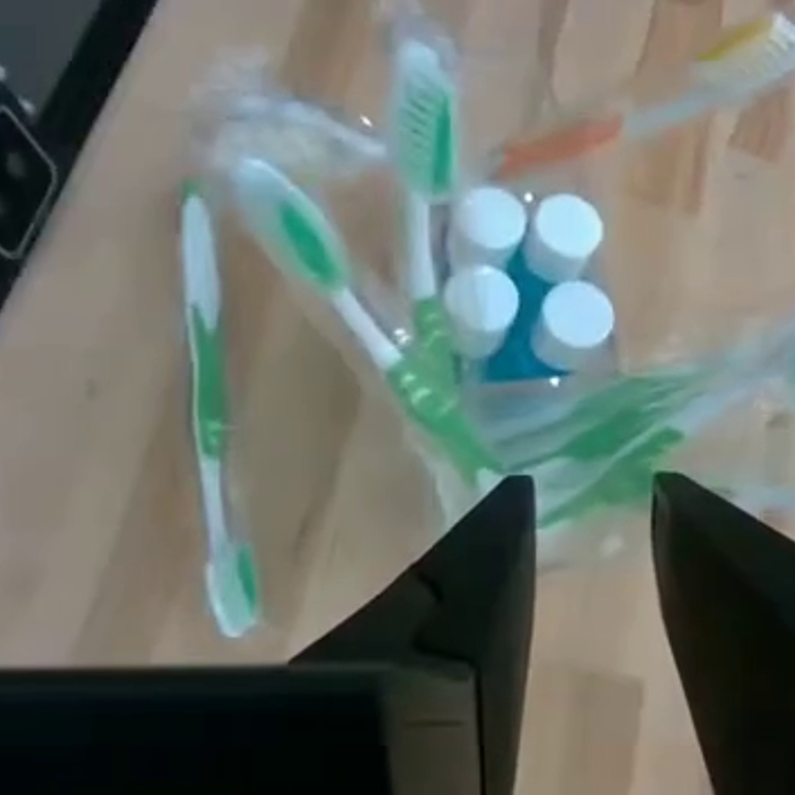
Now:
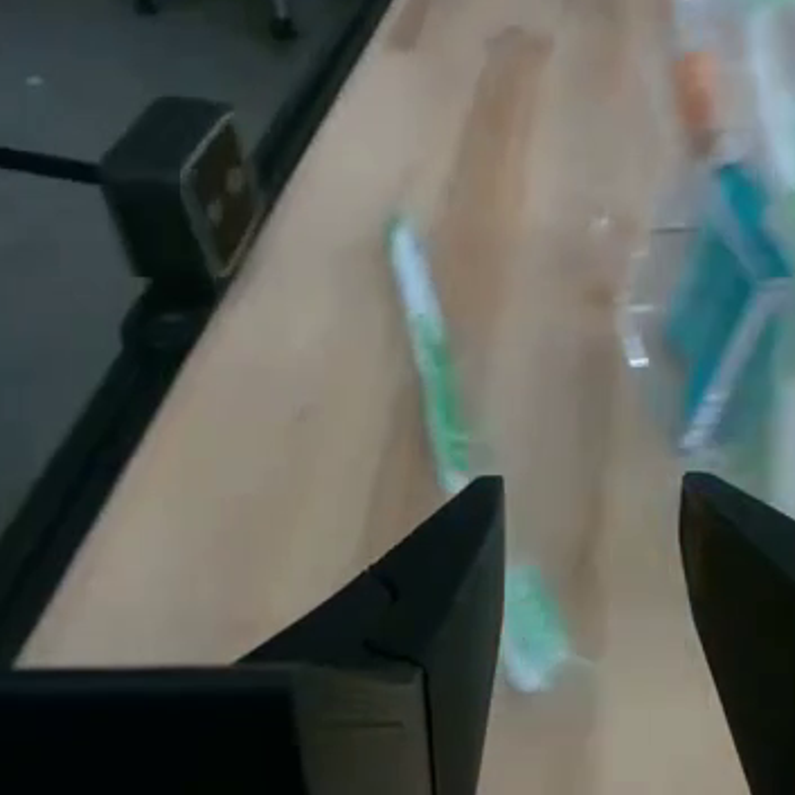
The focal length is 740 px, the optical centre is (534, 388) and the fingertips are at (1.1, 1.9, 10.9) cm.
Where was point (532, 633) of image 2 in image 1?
[232, 593]
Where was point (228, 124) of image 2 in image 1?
[0, 115]
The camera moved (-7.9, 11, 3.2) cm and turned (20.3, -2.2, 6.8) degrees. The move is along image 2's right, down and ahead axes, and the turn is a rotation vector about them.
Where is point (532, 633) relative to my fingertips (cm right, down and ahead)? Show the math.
Match in image 1: (232, 593)
Lens distortion: small
With the camera's turn undone = (232, 593) rotated by (-20.3, 2.2, -6.8) degrees = (258, 957)
Disparity in y = 957 − 633 = 324 px
Pixels from centre = 957 − 388 = 569 px
Depth = (focal length × move down − pixels from centre × move ahead) ÷ disparity = (740 × 11 − 569 × 3.2) ÷ 324 = (8140 − 1820.8) ÷ 324 = 6319.2 ÷ 324 = 19.5 cm
Right of the camera = (x − centre x) × depth ÷ focal length = (532 − 534) × 19.5 ÷ 740 = -0.1 cm
Down from the camera = (y − centre y) × depth ÷ focal length = (633 − 388) × 19.5 ÷ 740 = 6.5 cm
Offset = (right, down, depth) − fingertips = (-0.1, 6.5, 19.5) − (1.1, 1.9, 10.9) = (-1.2, 4.6, 8.6) cm
Between the fingers? no
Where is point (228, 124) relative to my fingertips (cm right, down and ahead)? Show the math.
Match in image 1: (0, 115)
Lens distortion: small
With the camera's turn undone = (0, 115) rotated by (-20.3, 2.2, -6.8) degrees = (55, 449)
Disparity in y = 449 − 124 = 325 px
Pixels from centre = 449 − 388 = 61 px
Depth = (focal length × move down − pixels from centre × move ahead) ÷ disparity = (740 × 11 − 61 × 3.2) ÷ 325 = (8140 − 195.2) ÷ 325 = 7944.8 ÷ 325 = 24.4 cm
Right of the camera = (x − centre x) × depth ÷ focal length = (228 − 534) × 24.4 ÷ 740 = -10.1 cm
Down from the camera = (y − centre y) × depth ÷ focal length = (124 − 388) × 24.4 ÷ 740 = -8.7 cm
Offset = (right, down, depth) − fingertips = (-10.1, -8.7, 24.4) − (1.1, 1.9, 10.9) = (-11.2, -10.6, 13.5) cm
Between the fingers? no
